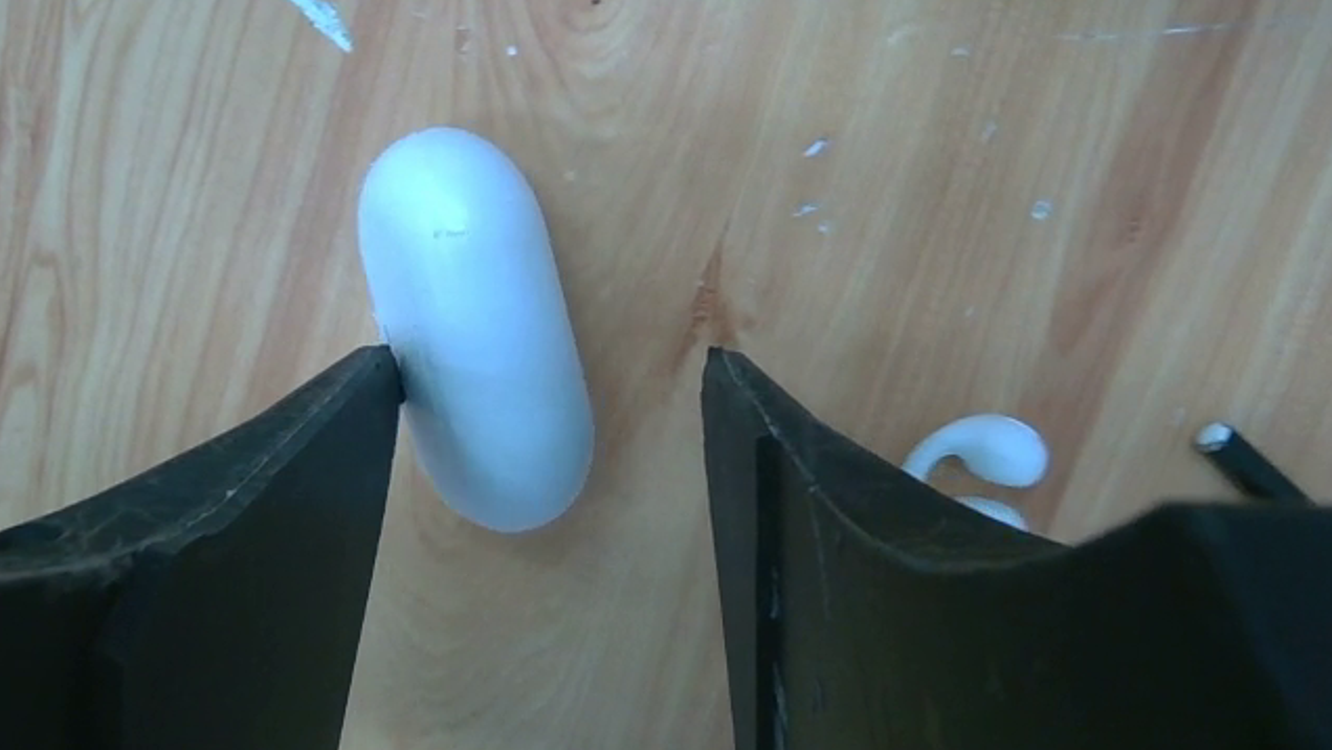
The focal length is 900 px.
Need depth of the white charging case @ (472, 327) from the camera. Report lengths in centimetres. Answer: It's 13.9 cm away.
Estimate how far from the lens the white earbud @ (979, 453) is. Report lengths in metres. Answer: Depth: 0.155 m.
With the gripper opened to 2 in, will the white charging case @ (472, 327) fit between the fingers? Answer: Yes.
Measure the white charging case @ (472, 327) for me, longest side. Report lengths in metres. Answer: About 0.068 m, I think.
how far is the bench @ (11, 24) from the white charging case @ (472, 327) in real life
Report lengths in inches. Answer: That's roughly 4.4 in.
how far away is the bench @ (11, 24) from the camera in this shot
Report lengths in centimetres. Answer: It's about 17.1 cm away.
